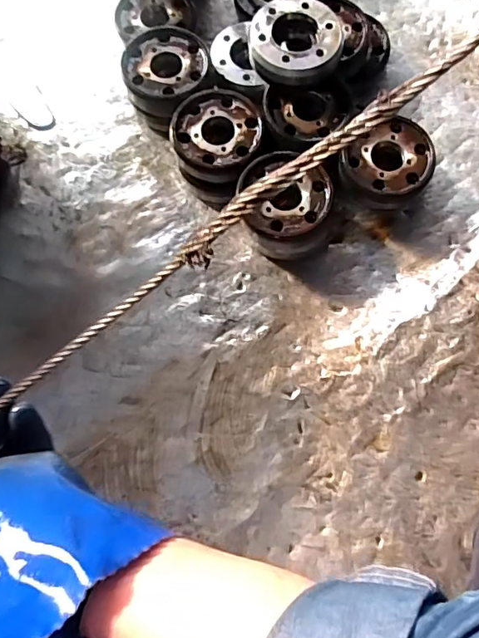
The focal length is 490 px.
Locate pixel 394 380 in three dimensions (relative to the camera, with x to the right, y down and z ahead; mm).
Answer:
(199, 71, 603)

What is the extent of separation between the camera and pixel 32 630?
26.8cm

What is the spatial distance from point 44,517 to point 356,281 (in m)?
0.46

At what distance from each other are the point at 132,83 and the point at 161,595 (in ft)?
1.92

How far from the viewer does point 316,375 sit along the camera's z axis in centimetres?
61.2

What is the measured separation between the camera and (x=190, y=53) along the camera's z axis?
25.42 inches

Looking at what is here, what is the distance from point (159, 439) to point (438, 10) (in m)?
0.73

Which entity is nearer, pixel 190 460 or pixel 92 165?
pixel 190 460

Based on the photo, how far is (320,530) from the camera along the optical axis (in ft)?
1.89

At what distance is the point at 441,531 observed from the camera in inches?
22.31

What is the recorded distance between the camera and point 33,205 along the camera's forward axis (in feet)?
2.24

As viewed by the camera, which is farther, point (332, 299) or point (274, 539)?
point (332, 299)

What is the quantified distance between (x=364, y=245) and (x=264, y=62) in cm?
27.4

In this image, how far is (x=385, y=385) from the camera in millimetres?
603

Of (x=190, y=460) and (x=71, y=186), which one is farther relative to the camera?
(x=71, y=186)

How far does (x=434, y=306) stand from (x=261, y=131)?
1.045ft

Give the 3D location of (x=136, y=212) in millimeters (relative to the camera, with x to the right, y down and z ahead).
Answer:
(-133, -153, 678)

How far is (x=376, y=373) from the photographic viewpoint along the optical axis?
606 millimetres

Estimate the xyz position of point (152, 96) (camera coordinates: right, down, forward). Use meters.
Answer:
(-0.108, -0.297, 0.630)

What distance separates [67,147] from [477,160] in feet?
1.92

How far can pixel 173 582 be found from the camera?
0.29m
